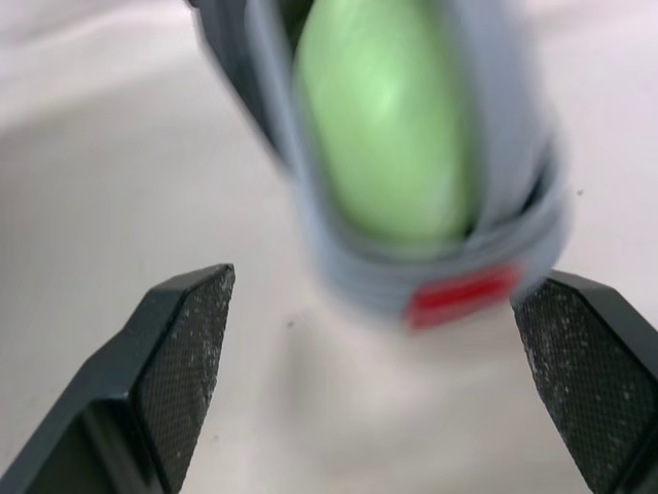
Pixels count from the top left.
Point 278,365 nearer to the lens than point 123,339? No.
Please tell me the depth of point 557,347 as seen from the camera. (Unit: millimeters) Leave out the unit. 79
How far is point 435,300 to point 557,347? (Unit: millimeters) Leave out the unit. 28
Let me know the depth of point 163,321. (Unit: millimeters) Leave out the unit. 67
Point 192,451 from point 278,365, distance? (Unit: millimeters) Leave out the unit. 53
